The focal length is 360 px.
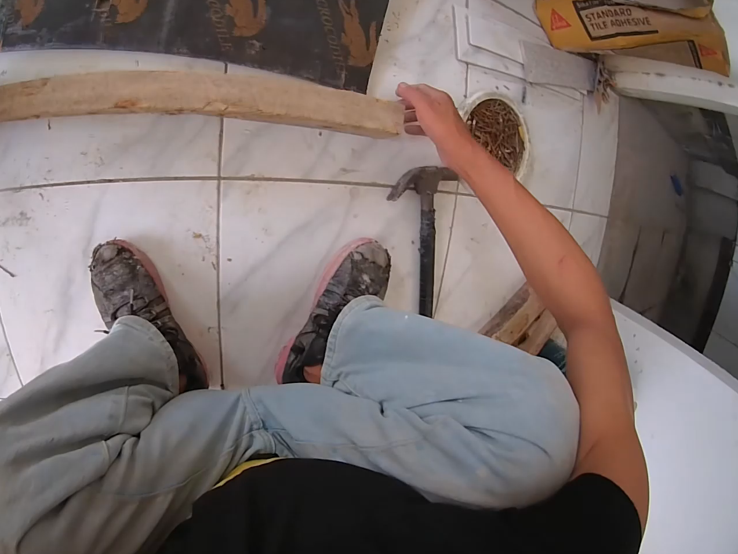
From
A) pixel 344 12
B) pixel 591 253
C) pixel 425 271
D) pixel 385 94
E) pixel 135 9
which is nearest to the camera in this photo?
pixel 135 9

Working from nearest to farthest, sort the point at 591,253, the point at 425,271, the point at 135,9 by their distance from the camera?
1. the point at 135,9
2. the point at 425,271
3. the point at 591,253

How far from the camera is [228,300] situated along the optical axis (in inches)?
20.27

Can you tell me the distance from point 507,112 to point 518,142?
6.6 cm

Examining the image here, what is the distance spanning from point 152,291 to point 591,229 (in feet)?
3.46

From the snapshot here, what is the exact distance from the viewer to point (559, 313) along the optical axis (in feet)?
1.14

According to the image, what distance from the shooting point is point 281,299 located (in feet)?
1.81

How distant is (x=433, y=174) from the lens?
0.55 m

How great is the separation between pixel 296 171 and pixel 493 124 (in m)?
0.37

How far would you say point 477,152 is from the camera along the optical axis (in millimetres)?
393

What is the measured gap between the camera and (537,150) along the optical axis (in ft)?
2.23

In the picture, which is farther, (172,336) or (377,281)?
(377,281)

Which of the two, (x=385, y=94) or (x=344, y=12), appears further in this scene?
(x=385, y=94)

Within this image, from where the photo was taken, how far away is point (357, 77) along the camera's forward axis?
0.46 m

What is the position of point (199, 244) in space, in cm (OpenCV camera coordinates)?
(-23.9, -4.6, 46.8)

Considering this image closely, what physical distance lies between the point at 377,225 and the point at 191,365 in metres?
0.35

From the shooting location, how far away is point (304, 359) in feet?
1.65

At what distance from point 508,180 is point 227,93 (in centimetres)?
33.7

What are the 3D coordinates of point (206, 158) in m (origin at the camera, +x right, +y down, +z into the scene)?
(-0.214, -0.162, 0.430)

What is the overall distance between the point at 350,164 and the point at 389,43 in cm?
21.0

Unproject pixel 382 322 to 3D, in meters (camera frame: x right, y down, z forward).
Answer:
(0.015, 0.049, 0.391)

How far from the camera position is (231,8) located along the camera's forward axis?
34.6 cm

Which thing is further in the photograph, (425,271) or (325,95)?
(425,271)
